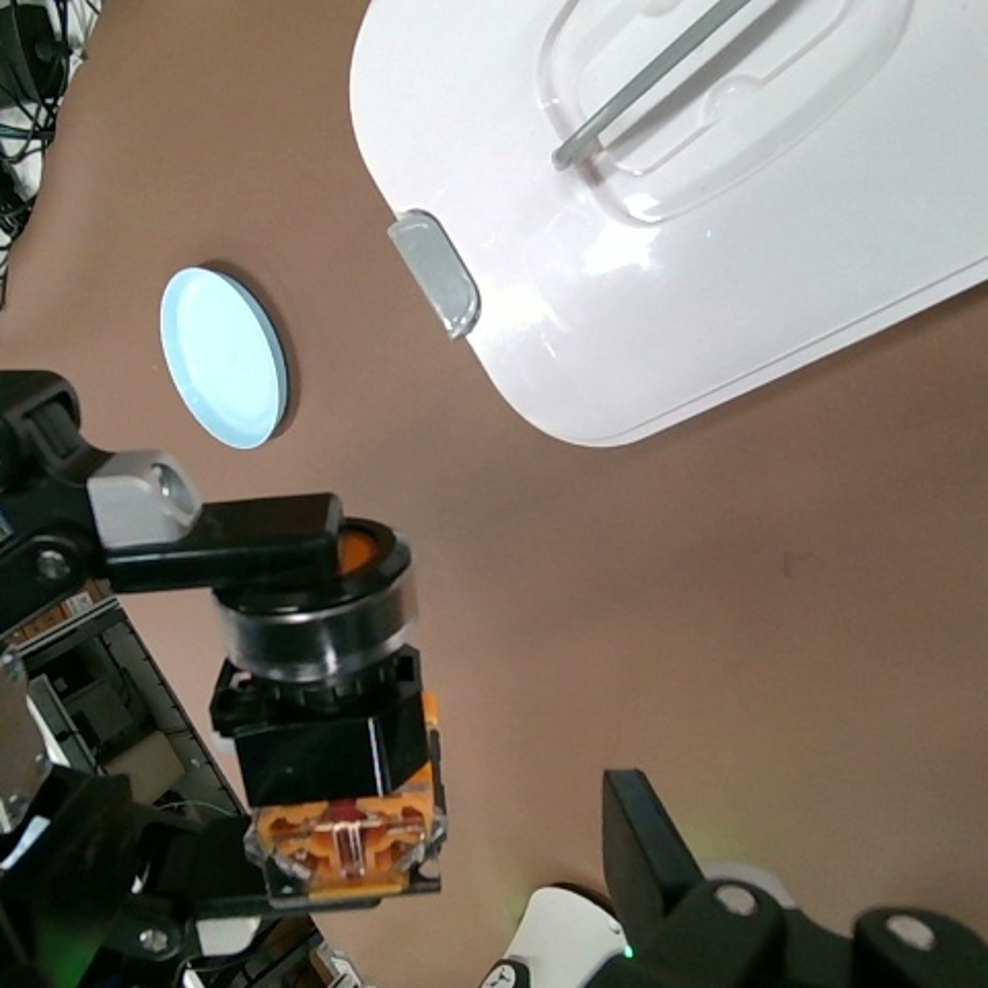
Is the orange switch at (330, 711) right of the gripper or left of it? Left
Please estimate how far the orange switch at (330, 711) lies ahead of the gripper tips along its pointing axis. 0.058 meters
